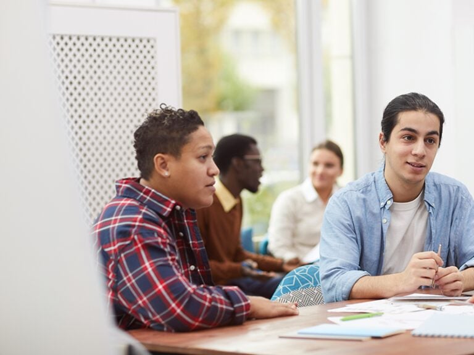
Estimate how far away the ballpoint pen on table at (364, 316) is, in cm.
225.4
